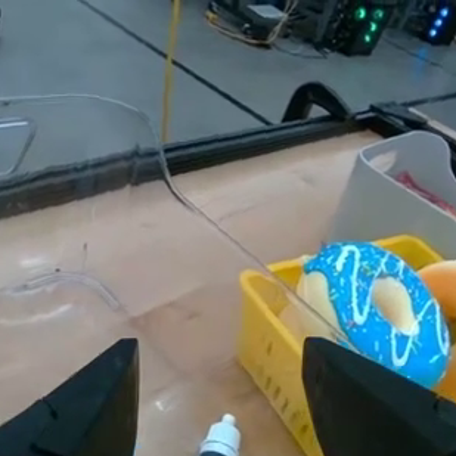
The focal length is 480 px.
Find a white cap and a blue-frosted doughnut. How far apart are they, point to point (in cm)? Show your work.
White cap: at (222, 441), depth ≈ 21.6 cm
Blue-frosted doughnut: at (353, 264), depth ≈ 22.9 cm
Difference across the image ≈ 10.3 cm
Depth difference = 22.9 - 21.6 = 1.3 cm
Straight-line distance = √(difference across the image² + depth difference²) = √(10.3² + 1.3²) = 10.4 cm
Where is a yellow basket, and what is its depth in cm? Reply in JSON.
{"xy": [270, 347], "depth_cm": 23.2}
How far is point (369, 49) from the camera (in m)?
4.621
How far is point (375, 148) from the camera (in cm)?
35.7
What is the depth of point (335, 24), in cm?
428.4
